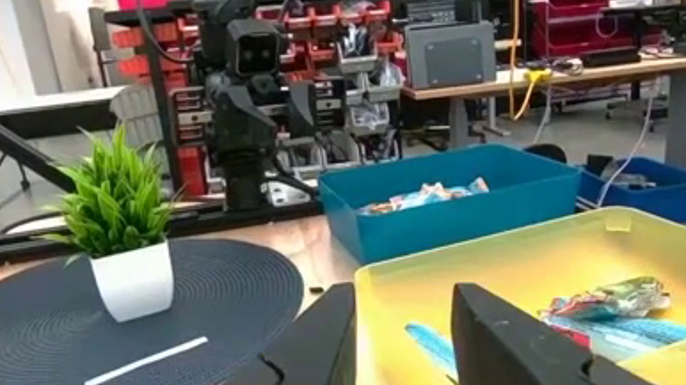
[request] 3 ft: is the spot at pixel (366,15) farther than that from the camera?
[reply] Yes
[request] From the camera's point of view, is the spot at pixel (79,236) or the spot at pixel (256,80) farther away?
[reply] The spot at pixel (256,80)
[request] Quick one: depth of the spot at pixel (674,114)? A rough figure will do.
[reply] 10 ft
